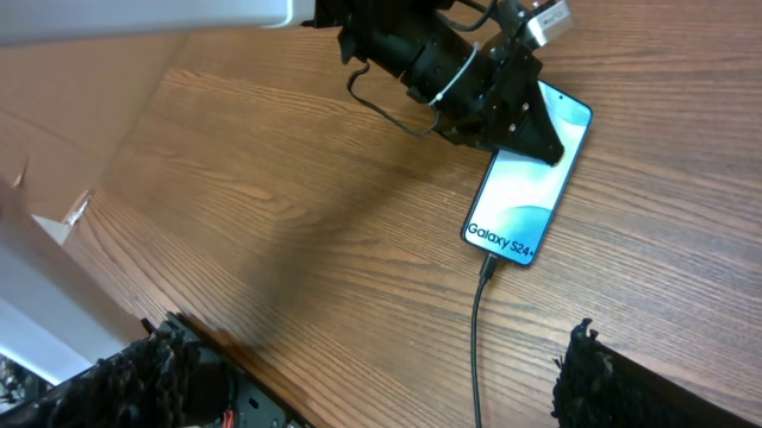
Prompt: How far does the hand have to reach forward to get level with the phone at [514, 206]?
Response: About 259 millimetres

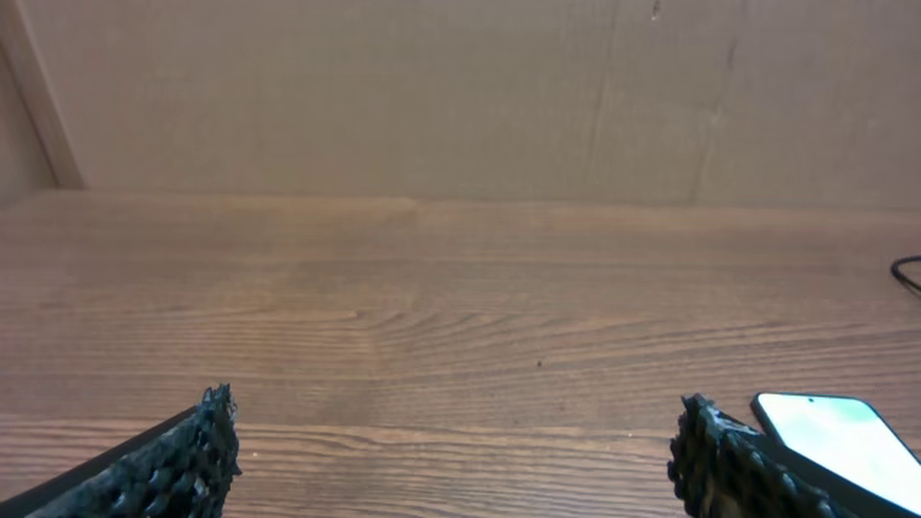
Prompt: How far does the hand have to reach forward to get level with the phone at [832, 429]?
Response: About 147 millimetres

